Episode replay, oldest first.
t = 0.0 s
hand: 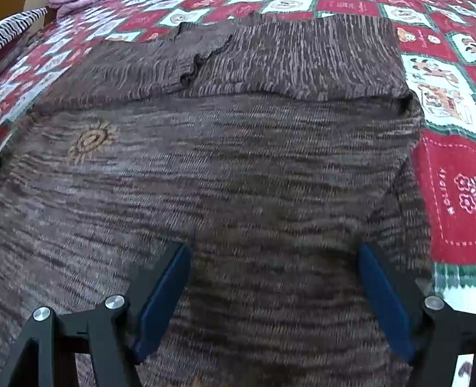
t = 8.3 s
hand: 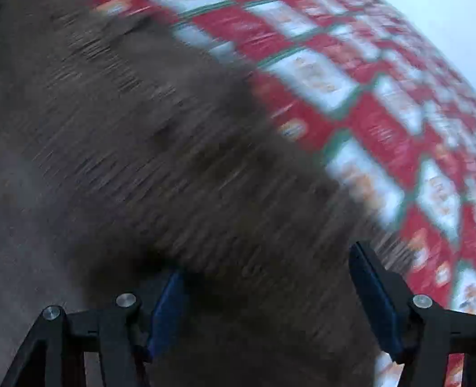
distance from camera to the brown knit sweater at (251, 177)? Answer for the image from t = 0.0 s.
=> 14.9 cm
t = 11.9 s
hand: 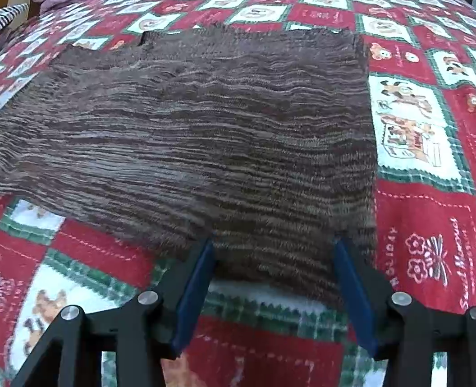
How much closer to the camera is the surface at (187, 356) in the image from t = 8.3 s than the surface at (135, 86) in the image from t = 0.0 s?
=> 14.1 cm
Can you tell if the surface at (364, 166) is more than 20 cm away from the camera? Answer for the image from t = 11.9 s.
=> No
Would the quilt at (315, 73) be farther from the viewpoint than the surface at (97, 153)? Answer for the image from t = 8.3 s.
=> Yes
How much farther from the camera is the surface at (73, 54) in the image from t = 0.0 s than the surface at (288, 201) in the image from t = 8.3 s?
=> 27.9 cm
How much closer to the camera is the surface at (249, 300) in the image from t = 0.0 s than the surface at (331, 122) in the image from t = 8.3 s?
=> 10.1 cm
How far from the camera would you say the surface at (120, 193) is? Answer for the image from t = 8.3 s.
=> 12.1 cm
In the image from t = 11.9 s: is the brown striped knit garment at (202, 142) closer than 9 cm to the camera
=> No
